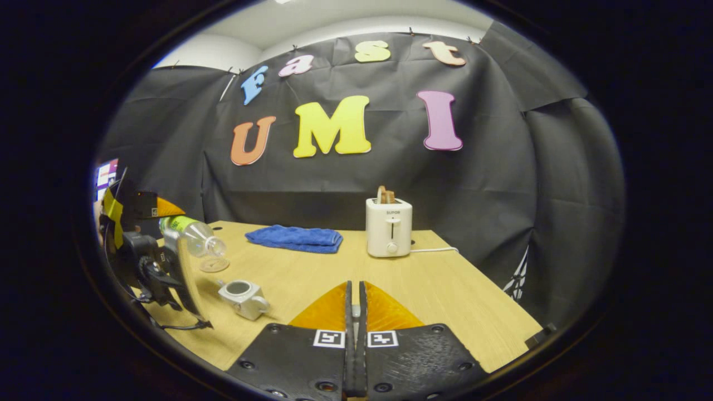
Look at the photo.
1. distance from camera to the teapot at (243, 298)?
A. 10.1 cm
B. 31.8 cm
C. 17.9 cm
C
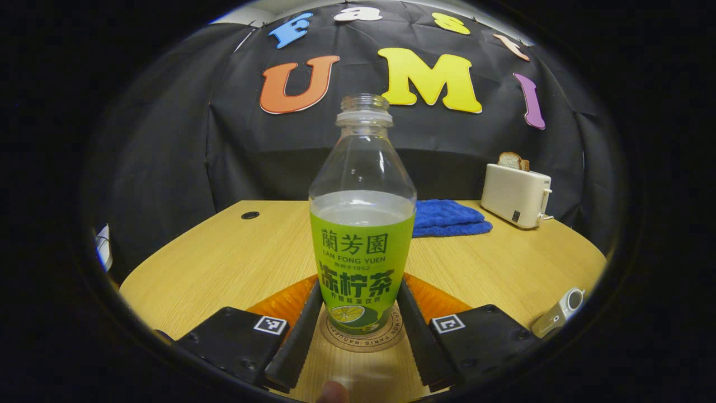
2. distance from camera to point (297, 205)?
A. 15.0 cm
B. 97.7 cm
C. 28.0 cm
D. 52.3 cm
D
